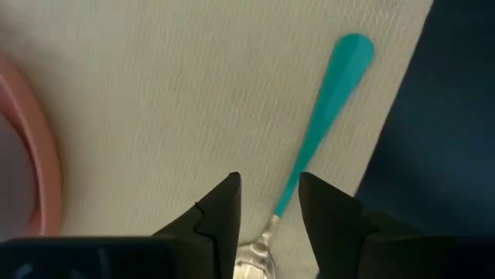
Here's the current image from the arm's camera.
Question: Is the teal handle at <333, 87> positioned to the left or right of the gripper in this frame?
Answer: right

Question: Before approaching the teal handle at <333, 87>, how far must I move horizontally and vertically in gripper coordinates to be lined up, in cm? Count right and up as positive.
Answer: [3.7, 3.6]

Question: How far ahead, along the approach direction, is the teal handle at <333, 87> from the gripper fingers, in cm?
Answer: 4.6

